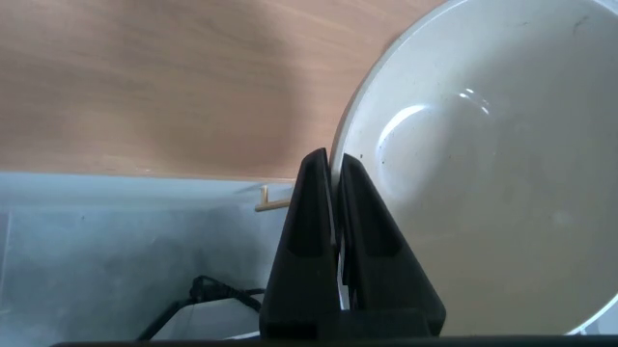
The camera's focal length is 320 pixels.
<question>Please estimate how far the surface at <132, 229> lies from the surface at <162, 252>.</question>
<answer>It's about 9.7 centimeters.</answer>
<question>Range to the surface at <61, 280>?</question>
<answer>It's 72.3 centimeters away.</answer>
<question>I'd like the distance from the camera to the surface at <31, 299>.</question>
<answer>Depth: 69.4 centimeters.</answer>
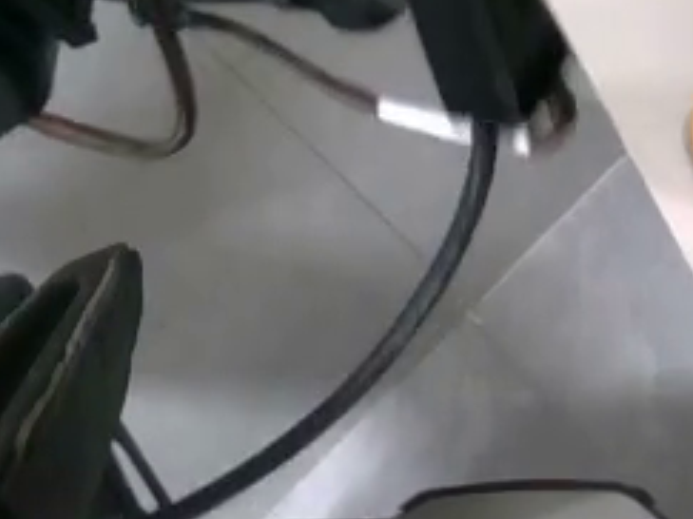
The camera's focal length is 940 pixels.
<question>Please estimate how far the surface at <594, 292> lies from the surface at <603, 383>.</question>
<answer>It's about 9.0 centimeters.</answer>
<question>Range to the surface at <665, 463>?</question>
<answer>It's 74.8 centimeters away.</answer>
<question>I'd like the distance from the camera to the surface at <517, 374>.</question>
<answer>Depth: 87.3 centimeters.</answer>
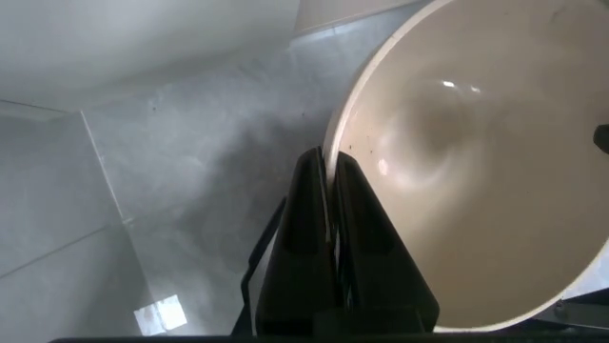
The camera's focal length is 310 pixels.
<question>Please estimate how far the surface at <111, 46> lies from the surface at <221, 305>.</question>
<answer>It's about 57.9 centimeters.</answer>
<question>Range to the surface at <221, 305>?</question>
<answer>It's 70.2 centimeters away.</answer>
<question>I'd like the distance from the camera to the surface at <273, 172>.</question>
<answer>Depth: 66.2 centimeters.</answer>
